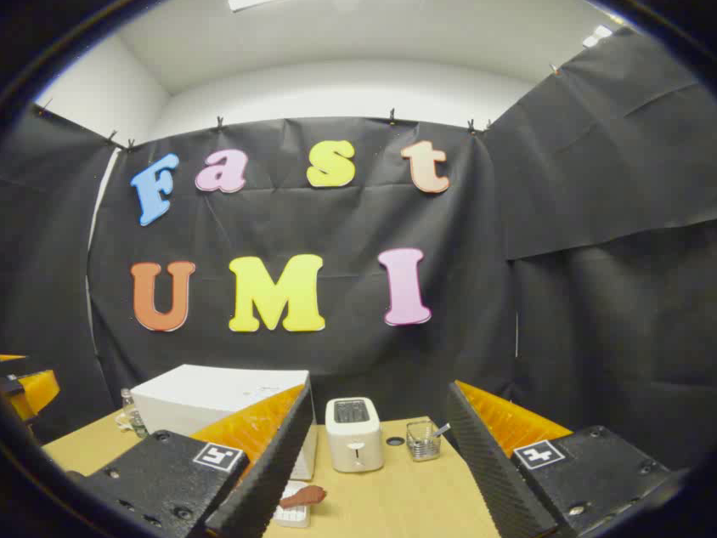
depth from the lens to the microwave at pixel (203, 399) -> It's roughly 48.0cm from the lens.
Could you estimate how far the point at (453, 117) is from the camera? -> About 119.7cm from the camera.
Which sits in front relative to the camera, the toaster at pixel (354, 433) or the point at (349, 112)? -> The toaster at pixel (354, 433) sits closer.
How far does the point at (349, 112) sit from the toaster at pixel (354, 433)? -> That's roughly 147.9cm.
